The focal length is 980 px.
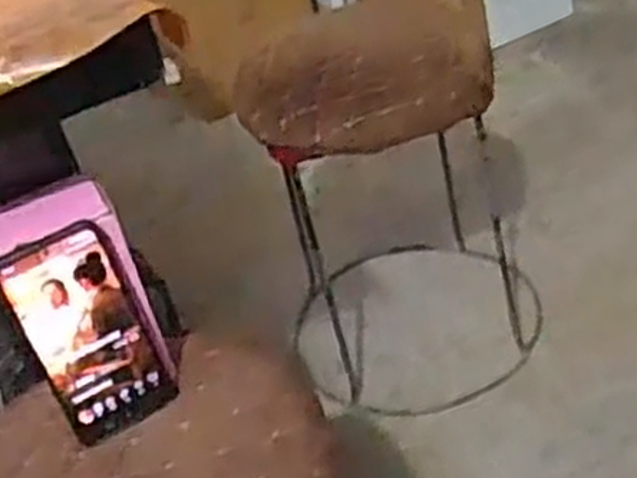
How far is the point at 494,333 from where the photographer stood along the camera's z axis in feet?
4.510

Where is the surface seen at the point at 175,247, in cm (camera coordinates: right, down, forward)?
(-27.0, 1.6, 189.2)

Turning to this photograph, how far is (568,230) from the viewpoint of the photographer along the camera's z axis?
60.57 inches

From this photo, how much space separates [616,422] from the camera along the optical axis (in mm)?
1280

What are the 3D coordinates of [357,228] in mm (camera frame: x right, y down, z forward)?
(66, -17, 1614)

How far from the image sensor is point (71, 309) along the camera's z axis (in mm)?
705

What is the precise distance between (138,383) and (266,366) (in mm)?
96

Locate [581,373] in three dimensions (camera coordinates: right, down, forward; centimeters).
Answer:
(36.4, 18.7, 133.8)

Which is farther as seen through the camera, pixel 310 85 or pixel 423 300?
pixel 423 300

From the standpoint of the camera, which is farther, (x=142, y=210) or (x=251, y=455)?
(x=142, y=210)

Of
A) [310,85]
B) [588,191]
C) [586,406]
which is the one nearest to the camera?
[310,85]

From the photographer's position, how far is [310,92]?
3.405ft

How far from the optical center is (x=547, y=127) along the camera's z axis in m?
1.746

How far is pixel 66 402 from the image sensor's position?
0.722m

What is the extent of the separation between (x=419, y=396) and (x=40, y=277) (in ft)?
2.340

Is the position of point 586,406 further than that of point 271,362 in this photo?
Yes

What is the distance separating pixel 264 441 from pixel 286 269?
1.179 meters

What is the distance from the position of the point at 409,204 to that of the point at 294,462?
88.3 cm

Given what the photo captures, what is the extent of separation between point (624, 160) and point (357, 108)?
0.799 meters

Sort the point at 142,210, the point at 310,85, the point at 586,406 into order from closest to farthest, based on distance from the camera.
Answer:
the point at 310,85, the point at 586,406, the point at 142,210

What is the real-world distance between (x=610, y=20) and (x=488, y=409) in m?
1.085

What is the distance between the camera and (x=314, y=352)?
4.608ft

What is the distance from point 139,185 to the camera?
73.72 inches
